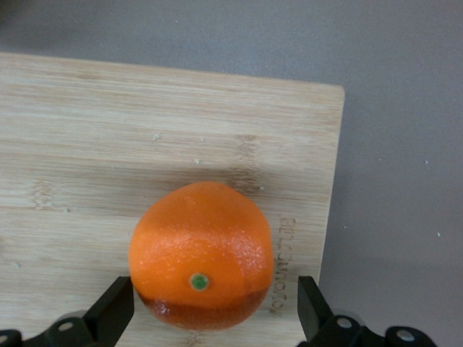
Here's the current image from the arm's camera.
### will need to grip the orange, how wide is it
Tell me briefly.
6.9 cm wide.

### What distance separates the orange from the camera? Tell me briefly.
The camera is 11.9 cm from the orange.

